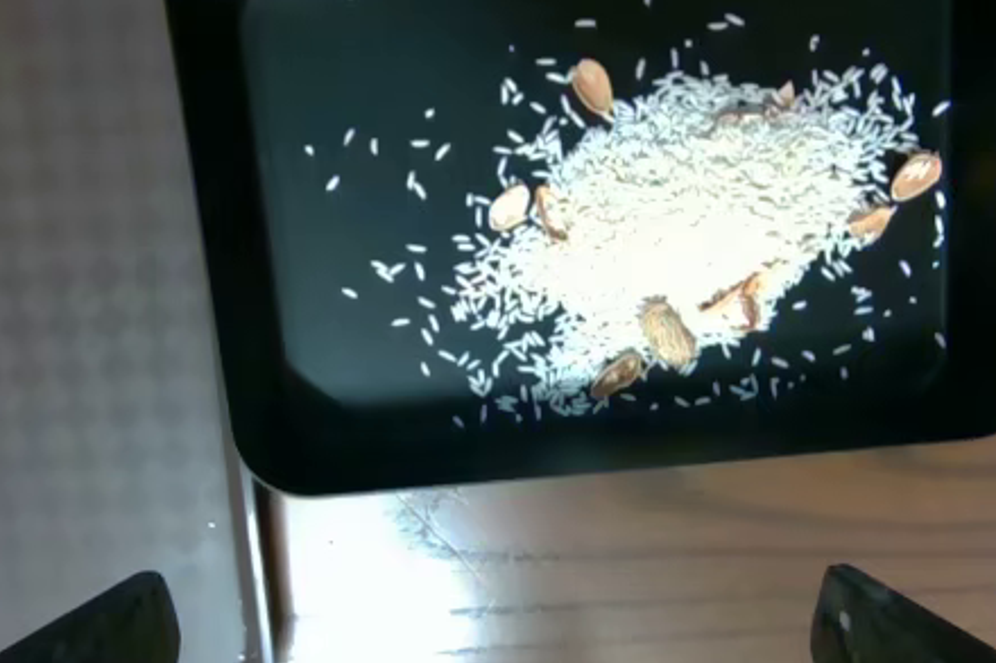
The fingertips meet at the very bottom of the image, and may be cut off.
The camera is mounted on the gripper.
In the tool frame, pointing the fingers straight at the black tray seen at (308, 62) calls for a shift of 6.2 centimeters left and 6.1 centimeters up.
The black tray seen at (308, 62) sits 22.6 centimeters from the gripper's fingertips.
